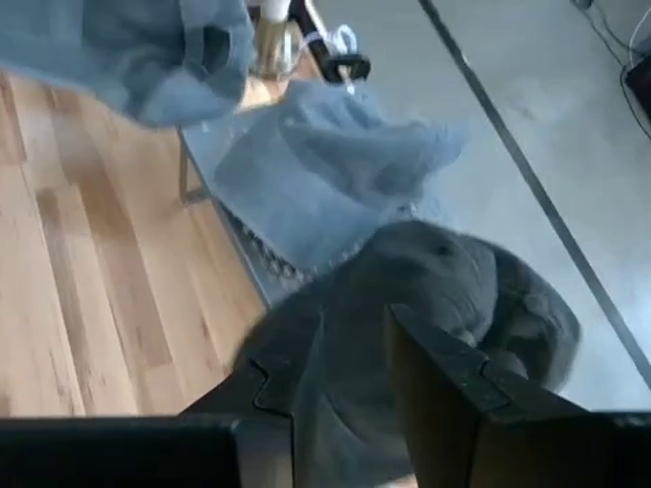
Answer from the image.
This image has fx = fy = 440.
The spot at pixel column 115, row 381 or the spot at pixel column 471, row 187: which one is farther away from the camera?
That would be the spot at pixel column 471, row 187.
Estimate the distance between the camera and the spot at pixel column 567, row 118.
Approximately 2.17 metres.
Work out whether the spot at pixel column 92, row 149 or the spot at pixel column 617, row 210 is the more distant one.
I think the spot at pixel column 617, row 210.
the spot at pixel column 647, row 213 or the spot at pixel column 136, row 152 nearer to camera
The nearer one is the spot at pixel column 136, row 152.
